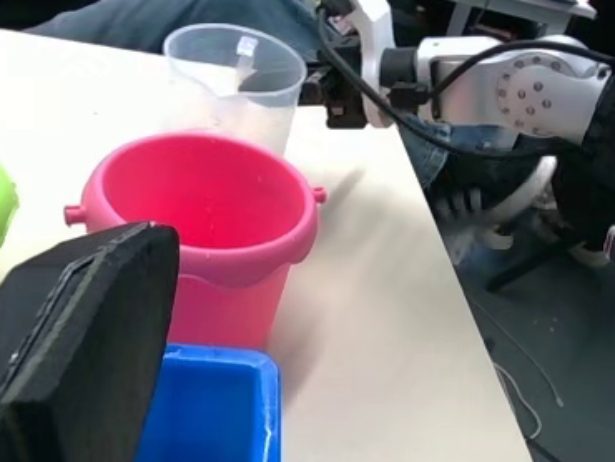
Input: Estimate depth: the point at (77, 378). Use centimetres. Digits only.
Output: 6.3
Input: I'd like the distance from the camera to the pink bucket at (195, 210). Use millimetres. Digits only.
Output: 351
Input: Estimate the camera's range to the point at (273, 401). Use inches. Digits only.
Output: 8.9
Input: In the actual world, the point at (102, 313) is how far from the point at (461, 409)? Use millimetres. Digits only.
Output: 295
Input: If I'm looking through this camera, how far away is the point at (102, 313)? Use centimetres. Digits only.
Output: 6.9
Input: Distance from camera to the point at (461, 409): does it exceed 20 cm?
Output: yep
